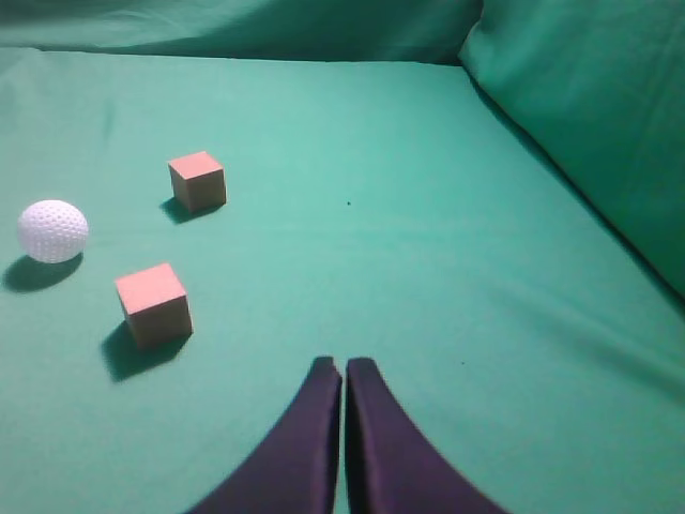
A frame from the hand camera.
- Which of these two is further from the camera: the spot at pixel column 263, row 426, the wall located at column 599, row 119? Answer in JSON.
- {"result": "wall located at column 599, row 119"}
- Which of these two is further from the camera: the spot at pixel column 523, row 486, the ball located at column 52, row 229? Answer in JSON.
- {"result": "ball located at column 52, row 229"}
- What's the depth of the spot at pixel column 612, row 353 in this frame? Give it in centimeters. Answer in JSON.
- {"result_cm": 30.3}
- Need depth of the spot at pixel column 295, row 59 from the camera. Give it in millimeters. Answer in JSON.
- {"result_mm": 686}
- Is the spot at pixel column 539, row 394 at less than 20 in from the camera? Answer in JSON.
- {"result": true}
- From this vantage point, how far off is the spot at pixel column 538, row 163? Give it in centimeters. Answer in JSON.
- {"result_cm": 48.3}
